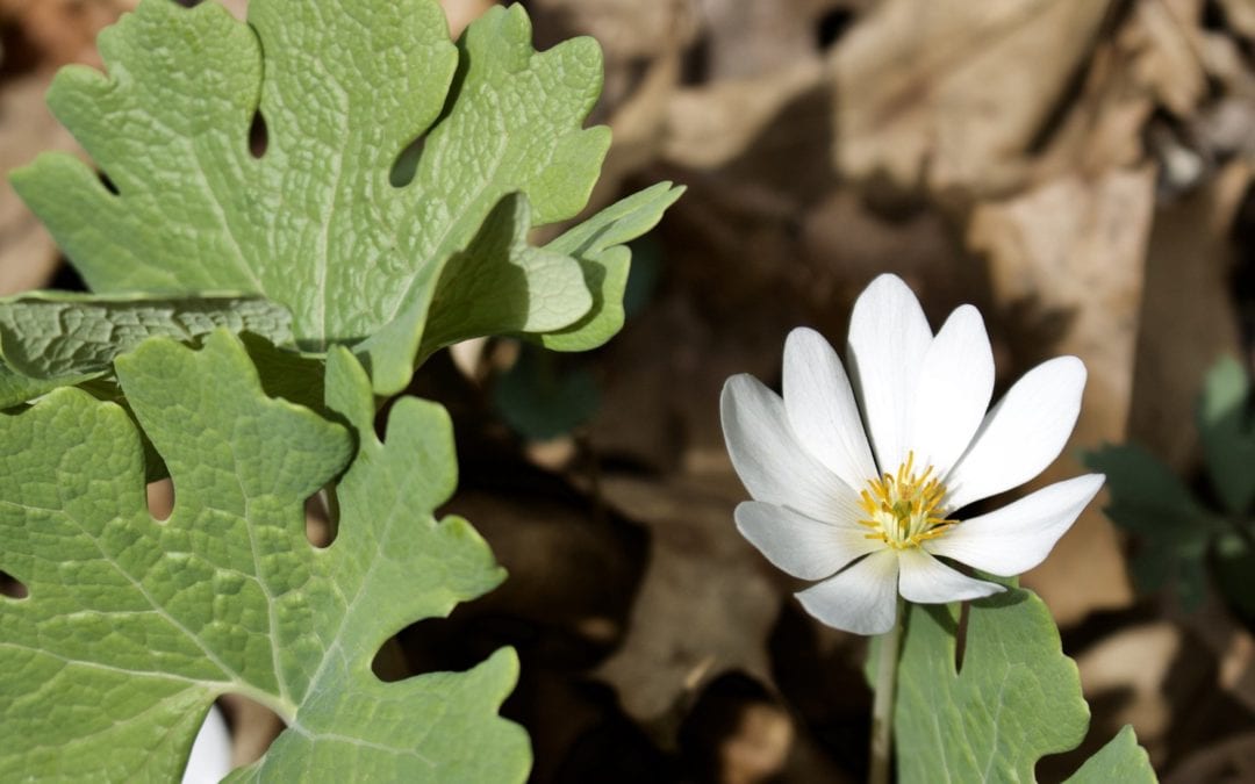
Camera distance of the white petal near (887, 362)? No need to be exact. Roughly 237 mm.
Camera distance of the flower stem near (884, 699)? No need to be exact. Roughly 240 mm.
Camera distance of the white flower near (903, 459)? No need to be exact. Roughly 241 mm.
